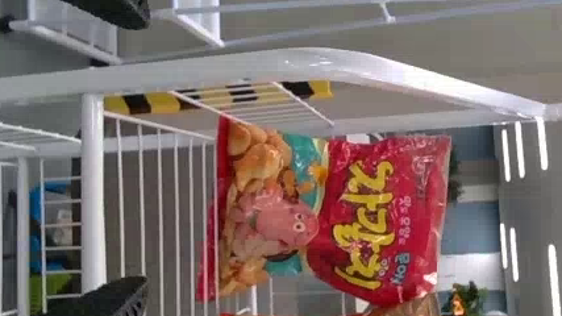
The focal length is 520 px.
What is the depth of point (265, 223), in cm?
44.7
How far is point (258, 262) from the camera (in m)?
0.471
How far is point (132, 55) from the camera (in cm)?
172.8
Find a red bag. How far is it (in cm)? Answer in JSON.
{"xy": [361, 217], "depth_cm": 45.5}
